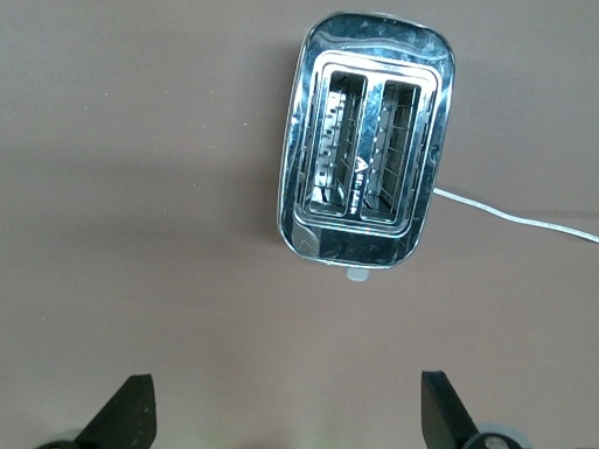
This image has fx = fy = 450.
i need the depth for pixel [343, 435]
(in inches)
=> 28.7
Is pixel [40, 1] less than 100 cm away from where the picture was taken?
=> yes
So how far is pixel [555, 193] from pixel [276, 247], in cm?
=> 40.7
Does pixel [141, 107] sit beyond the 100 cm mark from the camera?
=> no
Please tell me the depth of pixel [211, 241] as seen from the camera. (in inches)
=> 25.7
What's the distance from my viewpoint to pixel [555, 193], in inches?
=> 24.7
